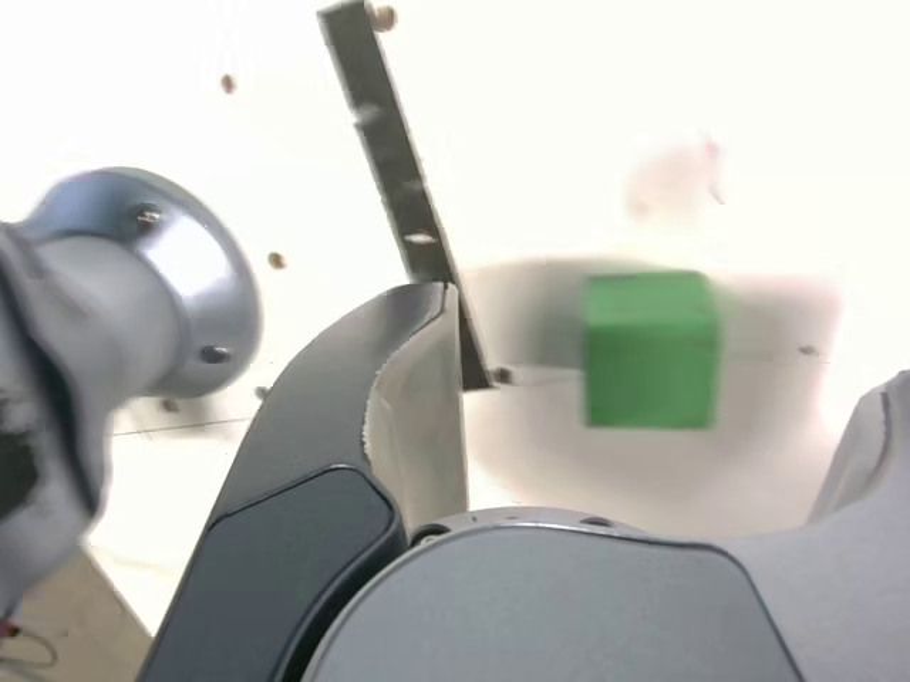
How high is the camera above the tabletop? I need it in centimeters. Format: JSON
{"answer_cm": 19.5}
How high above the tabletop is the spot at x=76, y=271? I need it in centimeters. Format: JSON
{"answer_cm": 4.7}
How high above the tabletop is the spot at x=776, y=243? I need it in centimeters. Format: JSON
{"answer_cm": 0.0}
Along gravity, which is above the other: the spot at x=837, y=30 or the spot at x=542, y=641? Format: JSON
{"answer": "spot at x=542, y=641"}
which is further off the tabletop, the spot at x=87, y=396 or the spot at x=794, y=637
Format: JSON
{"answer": "spot at x=794, y=637"}
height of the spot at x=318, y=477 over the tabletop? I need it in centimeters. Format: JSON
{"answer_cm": 14.5}
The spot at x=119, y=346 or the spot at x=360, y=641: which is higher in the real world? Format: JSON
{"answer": "spot at x=360, y=641"}
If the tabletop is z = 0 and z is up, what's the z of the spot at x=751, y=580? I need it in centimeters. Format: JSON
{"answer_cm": 15.4}
